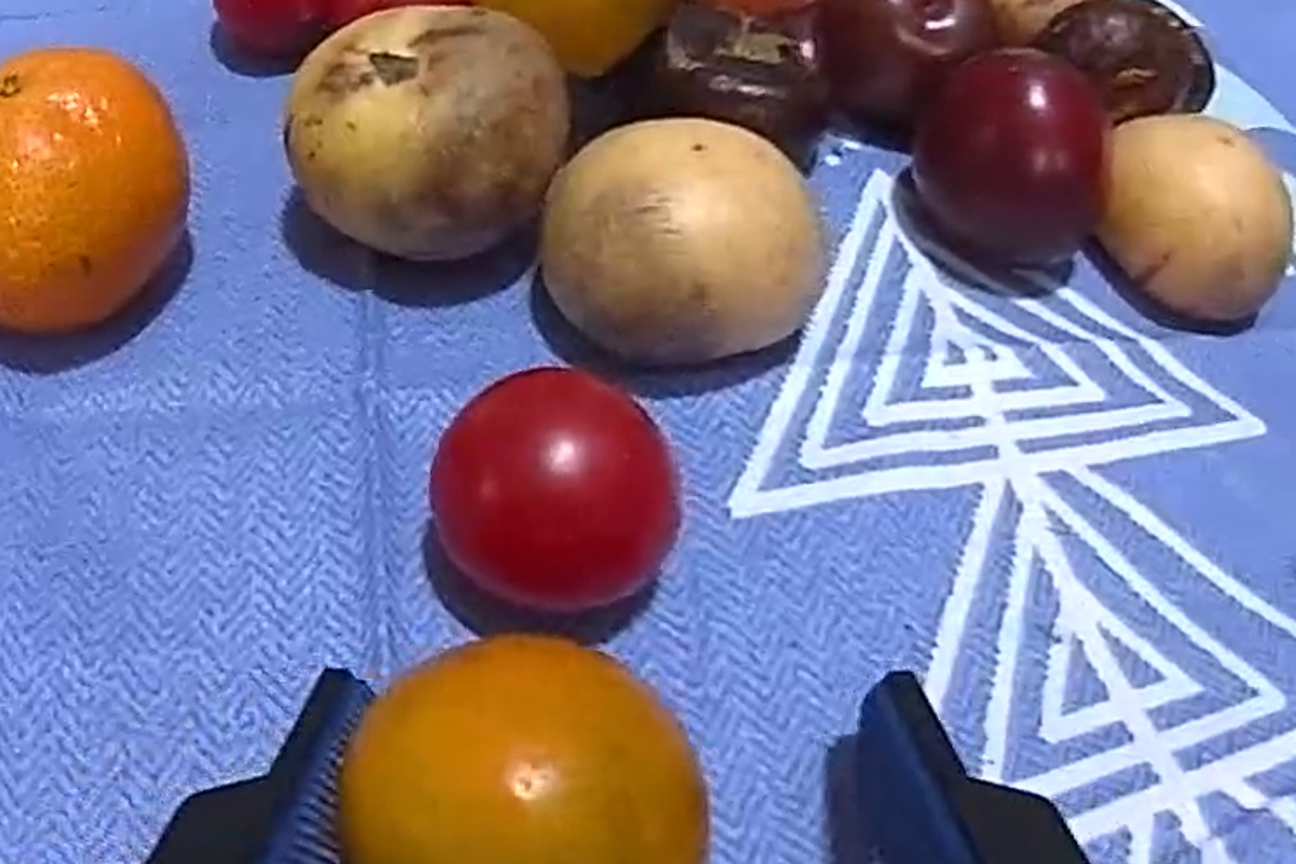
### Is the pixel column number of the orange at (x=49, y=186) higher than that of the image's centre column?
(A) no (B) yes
(A) no

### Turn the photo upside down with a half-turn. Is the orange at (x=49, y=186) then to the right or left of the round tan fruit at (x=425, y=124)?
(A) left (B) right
(B) right

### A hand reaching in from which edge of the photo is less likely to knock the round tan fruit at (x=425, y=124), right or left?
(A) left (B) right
(B) right

